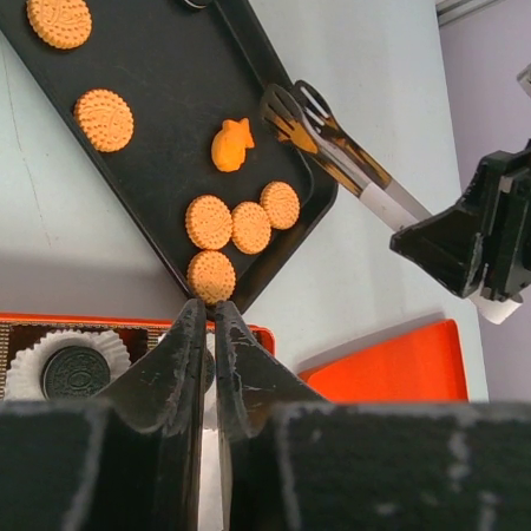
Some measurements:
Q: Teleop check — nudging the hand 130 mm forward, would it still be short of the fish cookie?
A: yes
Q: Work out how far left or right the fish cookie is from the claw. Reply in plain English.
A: Around 19 mm right.
